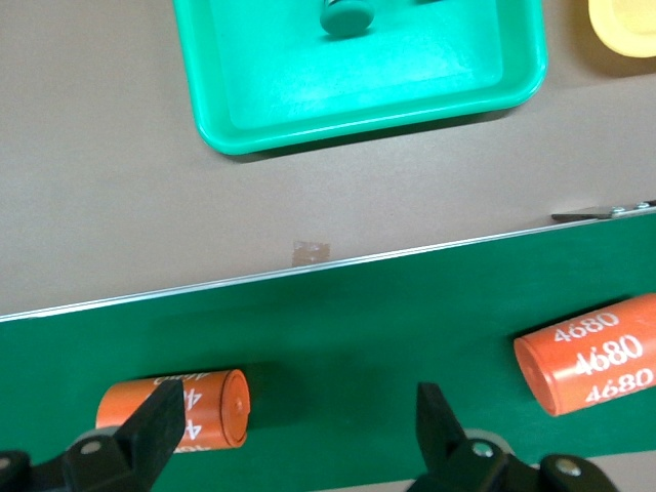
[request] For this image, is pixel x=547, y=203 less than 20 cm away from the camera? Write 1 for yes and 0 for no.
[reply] 0
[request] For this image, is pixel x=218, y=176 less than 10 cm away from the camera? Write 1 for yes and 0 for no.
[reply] 0
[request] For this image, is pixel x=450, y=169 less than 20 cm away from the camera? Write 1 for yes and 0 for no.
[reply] 0
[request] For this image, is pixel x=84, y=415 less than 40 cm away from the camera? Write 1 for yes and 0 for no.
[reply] 1
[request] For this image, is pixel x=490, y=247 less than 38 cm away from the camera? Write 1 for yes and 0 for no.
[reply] 1
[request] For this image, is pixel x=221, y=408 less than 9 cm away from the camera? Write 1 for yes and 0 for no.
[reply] 0
